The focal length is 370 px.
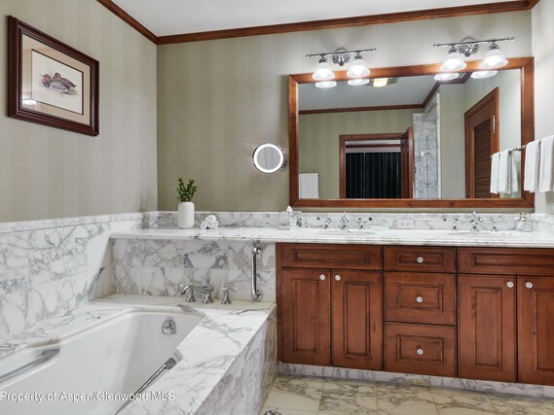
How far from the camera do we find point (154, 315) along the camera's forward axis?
2.15 metres

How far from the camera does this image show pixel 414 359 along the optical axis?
215 centimetres

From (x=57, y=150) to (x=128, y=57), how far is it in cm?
104

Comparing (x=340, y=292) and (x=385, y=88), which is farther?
(x=385, y=88)

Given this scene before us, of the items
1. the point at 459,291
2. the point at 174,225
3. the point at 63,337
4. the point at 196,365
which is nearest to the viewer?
the point at 196,365

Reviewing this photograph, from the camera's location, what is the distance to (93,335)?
188cm

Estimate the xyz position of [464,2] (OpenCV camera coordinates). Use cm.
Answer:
(129, -141, 254)

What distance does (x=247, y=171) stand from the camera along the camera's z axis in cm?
295

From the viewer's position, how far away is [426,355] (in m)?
2.14

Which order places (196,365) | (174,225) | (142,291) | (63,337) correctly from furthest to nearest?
1. (174,225)
2. (142,291)
3. (63,337)
4. (196,365)

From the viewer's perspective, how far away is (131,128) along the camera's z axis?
2.75 m

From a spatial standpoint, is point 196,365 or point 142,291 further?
point 142,291

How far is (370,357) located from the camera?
86.3 inches

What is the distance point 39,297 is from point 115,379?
1.93ft

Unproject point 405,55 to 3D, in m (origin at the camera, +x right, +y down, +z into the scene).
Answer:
(0.95, -1.12, 2.74)

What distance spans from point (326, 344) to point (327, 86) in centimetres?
185

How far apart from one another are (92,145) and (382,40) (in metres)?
2.18

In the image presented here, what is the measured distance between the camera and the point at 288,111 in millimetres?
2883

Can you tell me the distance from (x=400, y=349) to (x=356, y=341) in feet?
0.83

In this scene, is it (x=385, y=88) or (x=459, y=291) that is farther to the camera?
(x=385, y=88)

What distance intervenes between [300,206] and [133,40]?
180cm

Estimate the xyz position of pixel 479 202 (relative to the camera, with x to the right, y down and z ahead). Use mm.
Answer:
(1430, -34, 2623)

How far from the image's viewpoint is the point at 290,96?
286 centimetres
